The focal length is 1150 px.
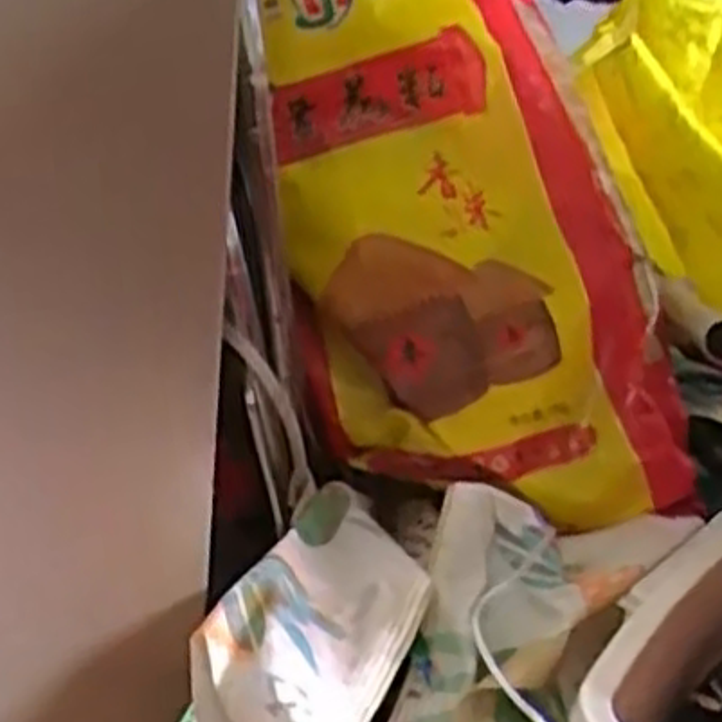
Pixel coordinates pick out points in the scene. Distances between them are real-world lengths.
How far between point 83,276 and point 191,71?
0.106 metres

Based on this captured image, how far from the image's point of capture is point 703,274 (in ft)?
3.068

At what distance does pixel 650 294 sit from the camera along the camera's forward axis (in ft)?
2.724

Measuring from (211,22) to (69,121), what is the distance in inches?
3.58

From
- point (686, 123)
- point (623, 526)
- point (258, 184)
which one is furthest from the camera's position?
point (686, 123)

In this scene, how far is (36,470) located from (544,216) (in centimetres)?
41.5

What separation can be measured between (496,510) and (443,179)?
246 millimetres

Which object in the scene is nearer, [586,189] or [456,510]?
[456,510]

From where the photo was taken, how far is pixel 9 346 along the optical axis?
1.799ft

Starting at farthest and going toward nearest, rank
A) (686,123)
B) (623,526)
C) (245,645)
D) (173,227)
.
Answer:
(686,123) > (623,526) > (245,645) > (173,227)

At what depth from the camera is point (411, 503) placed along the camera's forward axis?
0.868 metres

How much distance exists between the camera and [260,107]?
700mm

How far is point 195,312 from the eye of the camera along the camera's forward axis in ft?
1.950

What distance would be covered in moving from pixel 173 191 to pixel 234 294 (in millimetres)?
208

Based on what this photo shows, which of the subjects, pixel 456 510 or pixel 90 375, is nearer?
pixel 90 375

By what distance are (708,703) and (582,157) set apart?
0.389 meters

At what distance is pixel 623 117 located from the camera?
937 mm

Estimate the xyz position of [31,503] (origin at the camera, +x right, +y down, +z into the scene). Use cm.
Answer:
(-17.9, 7.7, 61.9)

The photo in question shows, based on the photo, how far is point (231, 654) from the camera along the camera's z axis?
2.086ft

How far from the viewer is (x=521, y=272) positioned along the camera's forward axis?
83.3 centimetres

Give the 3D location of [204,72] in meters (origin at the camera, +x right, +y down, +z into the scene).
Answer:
(-0.070, -0.128, 0.512)

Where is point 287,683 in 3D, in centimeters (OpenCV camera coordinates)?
(-3.9, 17.0, 60.3)

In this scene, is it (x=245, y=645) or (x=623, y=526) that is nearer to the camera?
(x=245, y=645)
